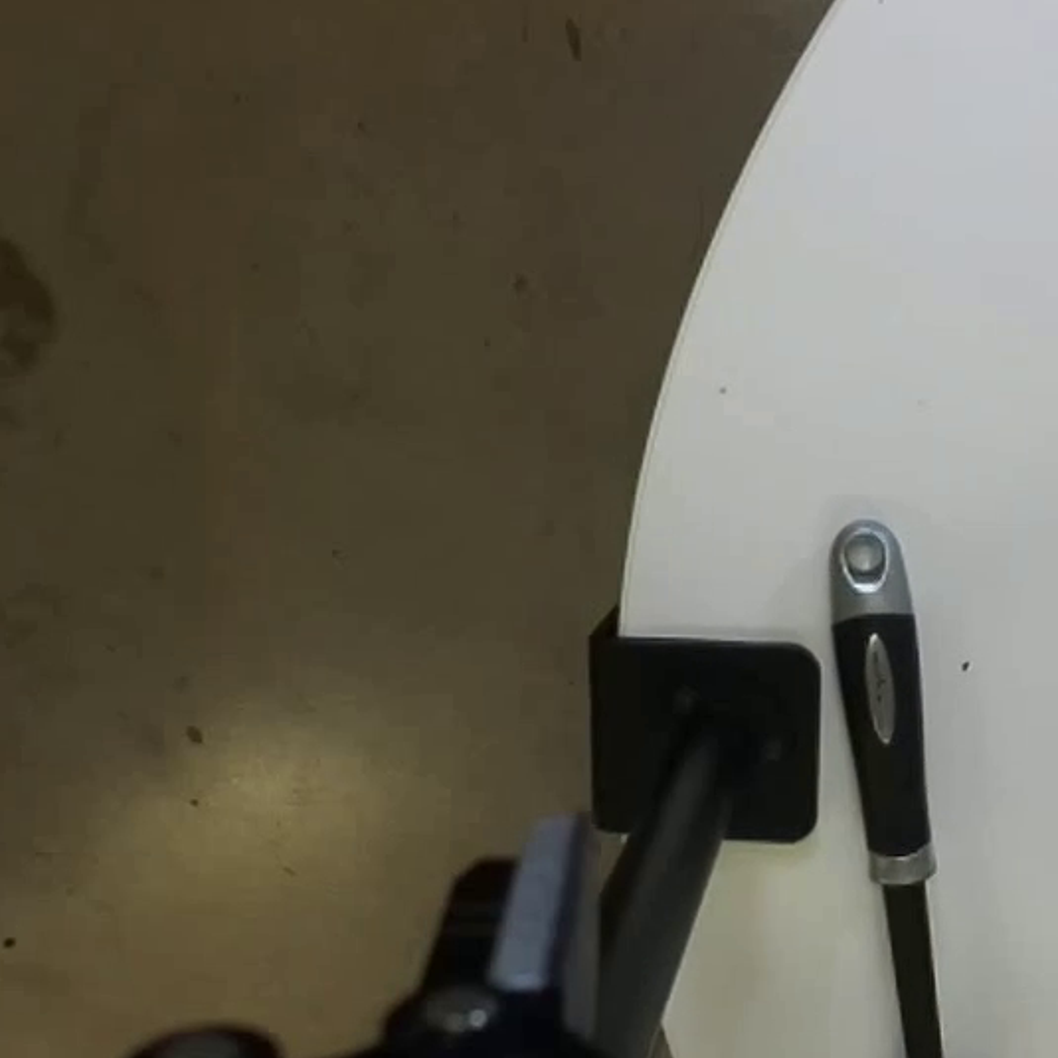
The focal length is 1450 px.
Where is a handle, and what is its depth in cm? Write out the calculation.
Position in the image: (865, 564)
Edges: (862, 520), (902, 884)
Span in pixels = √((902 − 862)² + (884 − 520)²) = 366 px
Real span ≈ 13.2 cm
Depth = focal length × real span / span in pixels = 1450 × 13.2 / 366 = 52.3 cm
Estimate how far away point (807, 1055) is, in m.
0.57
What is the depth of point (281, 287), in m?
1.27
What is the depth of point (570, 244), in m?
1.23
